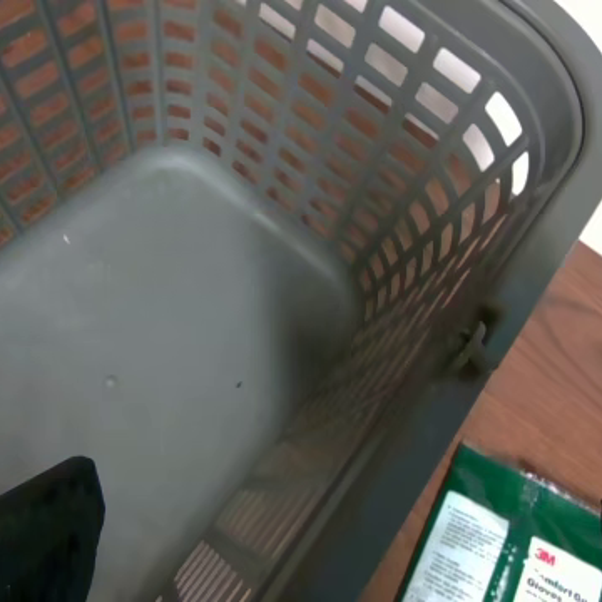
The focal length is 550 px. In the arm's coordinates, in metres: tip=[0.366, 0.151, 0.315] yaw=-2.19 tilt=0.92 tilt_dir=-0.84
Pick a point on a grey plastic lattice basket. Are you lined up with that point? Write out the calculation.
Grey plastic lattice basket: at (326, 164)
Where the gripper would land, going straight down: (224, 532)
Gap right in the picture ≈ 0.038 m
Gap up in the picture ≈ 0.241 m
Picture right, in the arm's axes = (cos(yaw), sin(yaw)) = (cos(-2.19), sin(-2.19)) = (-0.580, -0.814)
Picture up, in the arm's axes = (-sin(yaw), cos(yaw)) = (0.814, -0.580)
Move = gap right · picture right + gap up · picture up = 0.038 · (-0.580, -0.814) + 0.241 · (0.814, -0.580) = (0.174, -0.171) m
Target = tip + move = (0.366, 0.151) + (0.174, -0.171) = (0.540, -0.020) m
Length of the move = √(0.174² + (-0.171)²) = 0.244 m
Lined up (within 0.02 m)? 0.244 ≥ 0.02, so no
